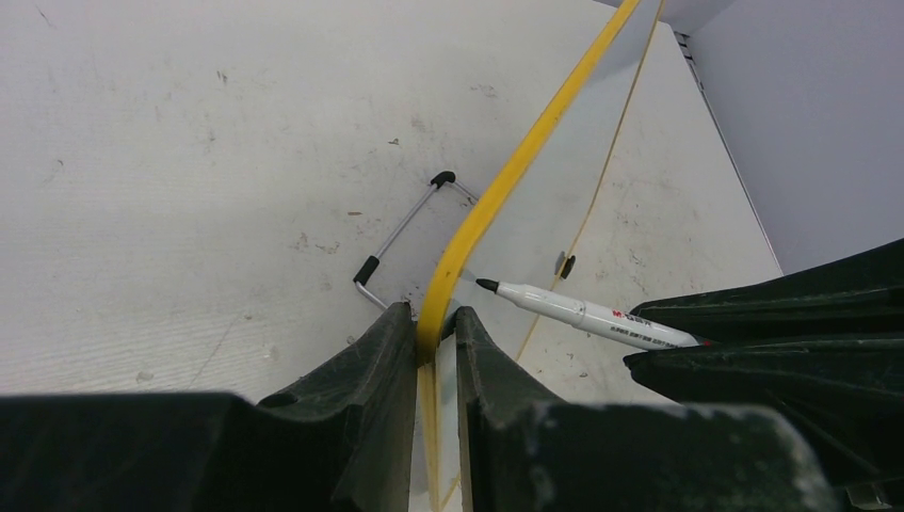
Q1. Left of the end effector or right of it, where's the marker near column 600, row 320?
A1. Right, judging by the image.

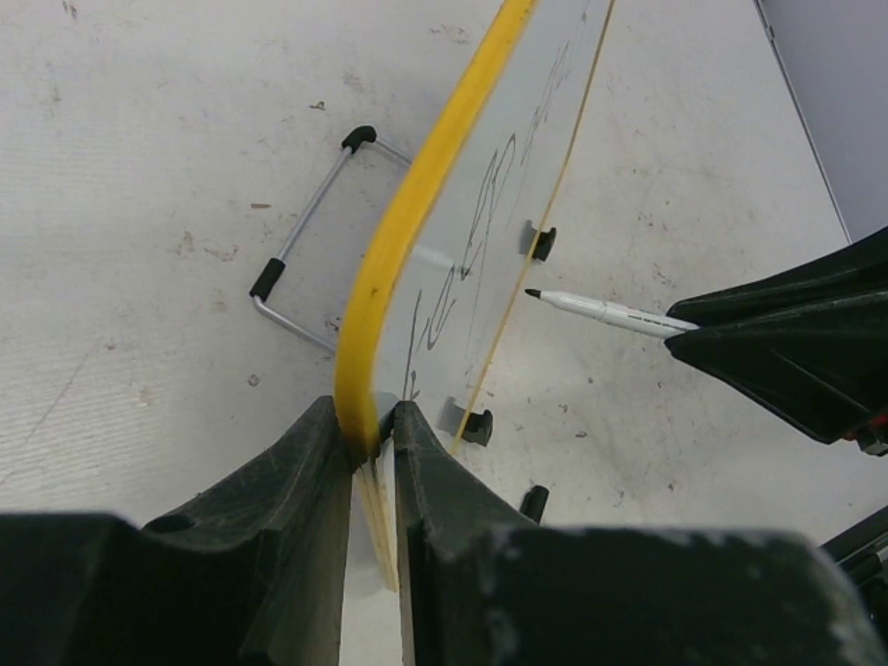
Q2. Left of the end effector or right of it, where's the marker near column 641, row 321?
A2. Right, judging by the image.

